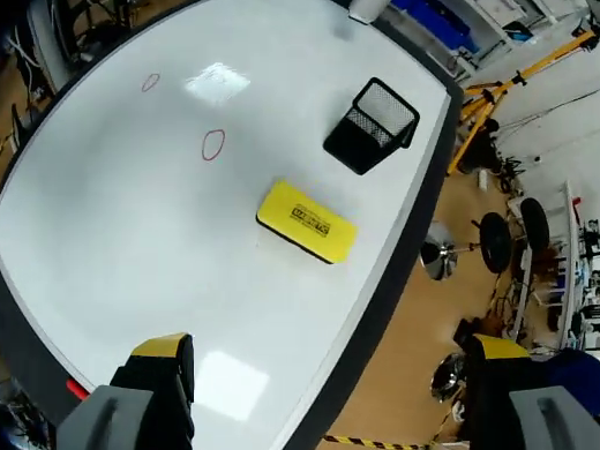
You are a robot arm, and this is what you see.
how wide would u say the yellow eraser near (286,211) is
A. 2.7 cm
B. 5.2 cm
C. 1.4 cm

B

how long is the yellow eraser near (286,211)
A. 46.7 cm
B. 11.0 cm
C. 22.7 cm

B

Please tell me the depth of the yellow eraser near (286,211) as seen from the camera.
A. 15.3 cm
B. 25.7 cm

B

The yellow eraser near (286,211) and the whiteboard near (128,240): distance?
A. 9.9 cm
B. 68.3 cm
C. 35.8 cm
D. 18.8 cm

D

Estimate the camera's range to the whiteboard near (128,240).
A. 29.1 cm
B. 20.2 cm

B

